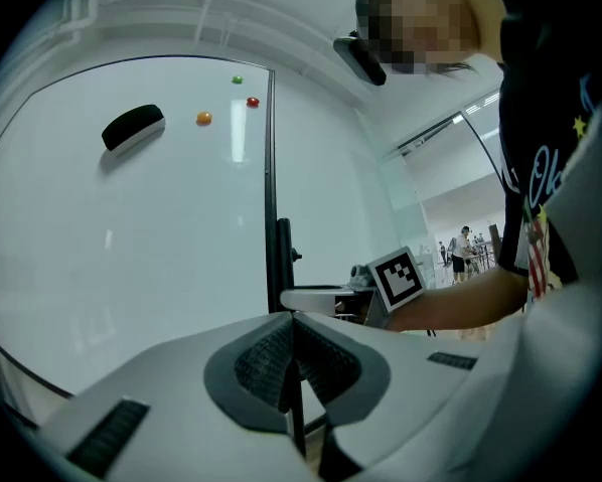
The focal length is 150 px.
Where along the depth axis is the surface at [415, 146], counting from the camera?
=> roughly 2724mm
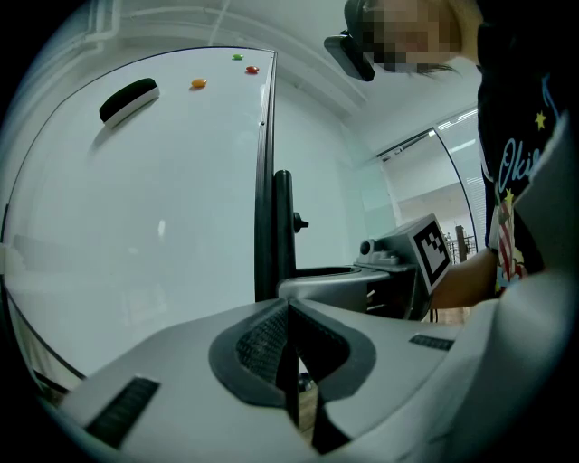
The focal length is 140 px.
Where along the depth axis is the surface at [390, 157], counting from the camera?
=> roughly 2875mm
